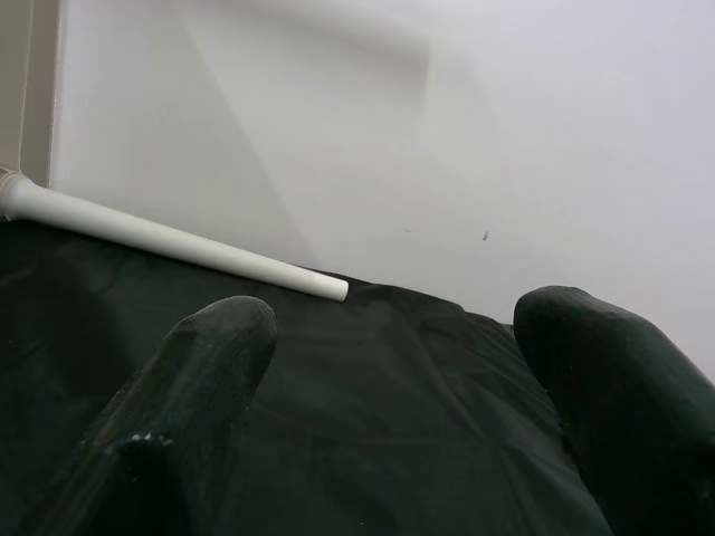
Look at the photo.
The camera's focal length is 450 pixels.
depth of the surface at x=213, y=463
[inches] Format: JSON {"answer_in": 3}
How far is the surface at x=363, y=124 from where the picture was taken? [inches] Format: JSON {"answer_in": 21}
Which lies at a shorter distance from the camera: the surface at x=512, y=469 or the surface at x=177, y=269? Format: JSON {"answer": "surface at x=512, y=469"}
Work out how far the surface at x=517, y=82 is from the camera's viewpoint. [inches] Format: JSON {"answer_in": 21}
